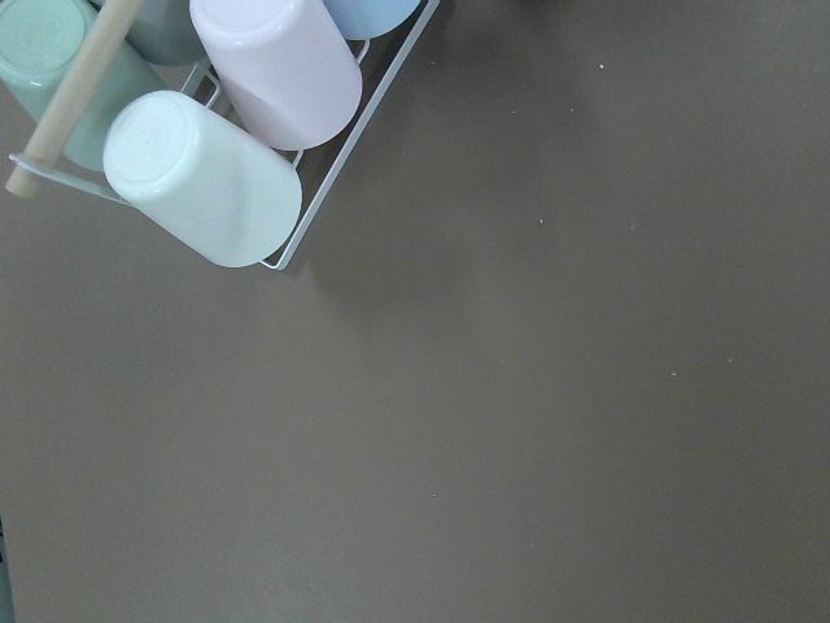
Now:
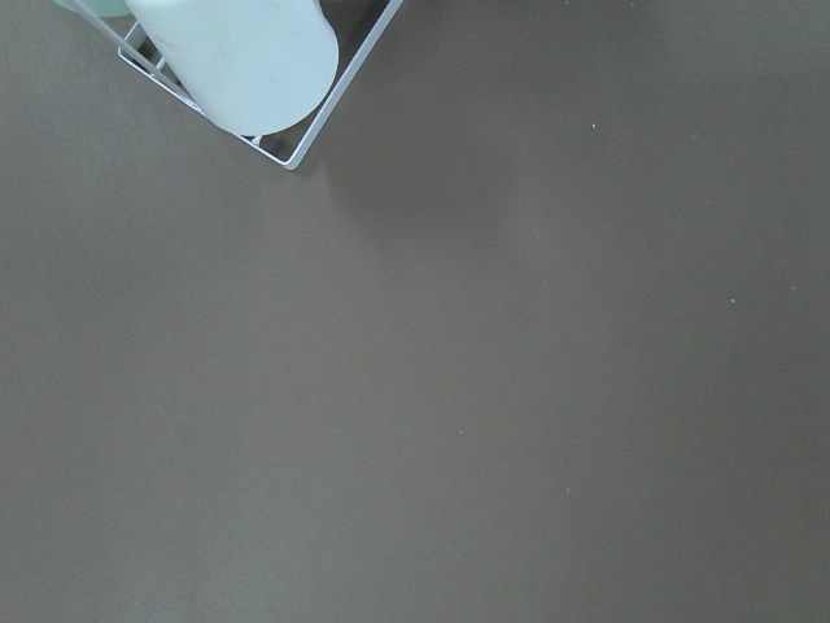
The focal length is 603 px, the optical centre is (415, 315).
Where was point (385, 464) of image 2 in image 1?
[371, 523]
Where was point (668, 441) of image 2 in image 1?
[619, 502]
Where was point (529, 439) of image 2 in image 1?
[495, 501]
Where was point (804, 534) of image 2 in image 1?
[749, 585]
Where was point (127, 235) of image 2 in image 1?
[148, 331]
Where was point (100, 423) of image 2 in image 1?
[133, 490]
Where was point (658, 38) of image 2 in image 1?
[596, 139]
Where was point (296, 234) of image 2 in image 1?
[287, 325]
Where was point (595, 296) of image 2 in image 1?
[548, 373]
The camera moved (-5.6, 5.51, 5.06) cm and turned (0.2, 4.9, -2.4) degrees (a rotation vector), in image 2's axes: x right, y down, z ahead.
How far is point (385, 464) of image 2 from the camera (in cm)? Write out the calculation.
Match in image 1: (371, 523)
Lens distortion: small
With the camera's turn undone = (371, 523) rotated by (-0.2, -4.9, 2.4) degrees = (310, 524)
Parallax in x = 310 - 385 = -75 px
Pixels from centre = 310 - 415 = -105 px
Depth = (focal length × move right - pixels from centre × move ahead) / parallax = (603 × (-5.6) - (-105) × 5.06) / (-75) = (-3376.8 - (-531.3)) / (-75) = -2845.5 / (-75) = 37.9 cm
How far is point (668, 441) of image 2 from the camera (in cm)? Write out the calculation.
Match in image 1: (619, 502)
Lens distortion: small
With the camera's turn undone = (619, 502) rotated by (-0.2, -4.9, 2.4) degrees = (555, 507)
Parallax in x = 555 - 668 = -113 px
Pixels from centre = 555 - 415 = 140 px
Depth = (focal length × move right - pixels from centre × move ahead) / parallax = (603 × (-5.6) - 140 × 5.06) / (-113) = (-3376.8 - 708.4) / (-113) = -4085.2 / (-113) = 36.2 cm
